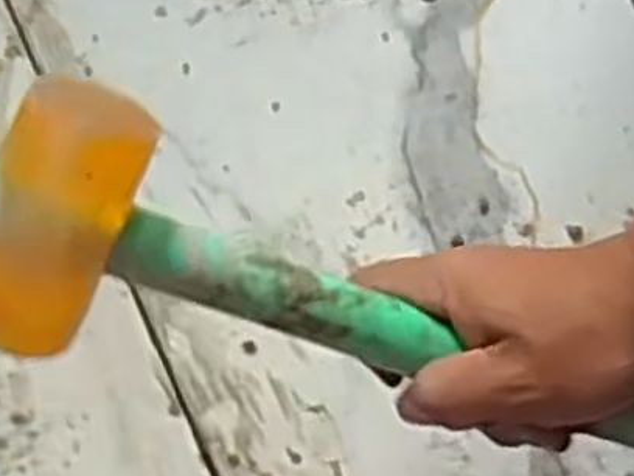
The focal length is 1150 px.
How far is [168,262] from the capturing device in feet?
1.35

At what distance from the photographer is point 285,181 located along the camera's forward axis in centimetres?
56.7

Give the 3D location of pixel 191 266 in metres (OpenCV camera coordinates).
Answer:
(-0.045, 0.010, 0.414)

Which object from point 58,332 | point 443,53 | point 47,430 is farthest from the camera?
point 443,53

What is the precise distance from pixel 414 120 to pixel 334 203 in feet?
0.20

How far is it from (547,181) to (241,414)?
190mm

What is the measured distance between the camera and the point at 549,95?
0.59 m

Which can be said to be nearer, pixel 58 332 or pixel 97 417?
pixel 58 332

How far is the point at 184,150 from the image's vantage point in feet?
1.86

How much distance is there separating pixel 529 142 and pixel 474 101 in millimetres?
34

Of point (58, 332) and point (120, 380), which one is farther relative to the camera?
point (120, 380)

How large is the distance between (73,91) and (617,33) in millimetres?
323

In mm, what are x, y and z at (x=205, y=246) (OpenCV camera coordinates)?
(-40, 3, 418)

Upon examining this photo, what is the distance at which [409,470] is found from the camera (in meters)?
0.55

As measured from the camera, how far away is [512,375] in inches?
16.69

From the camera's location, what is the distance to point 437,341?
17.51 inches

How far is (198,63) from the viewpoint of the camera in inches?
22.67

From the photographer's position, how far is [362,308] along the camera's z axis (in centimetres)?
43.7

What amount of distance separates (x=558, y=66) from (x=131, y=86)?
21.9cm

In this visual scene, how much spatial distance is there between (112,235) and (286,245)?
0.552 ft

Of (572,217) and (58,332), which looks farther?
(572,217)

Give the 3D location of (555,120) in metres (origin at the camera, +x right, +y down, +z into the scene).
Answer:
(0.120, -0.060, 0.588)

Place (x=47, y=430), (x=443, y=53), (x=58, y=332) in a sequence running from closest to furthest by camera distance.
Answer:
(x=58, y=332) → (x=47, y=430) → (x=443, y=53)
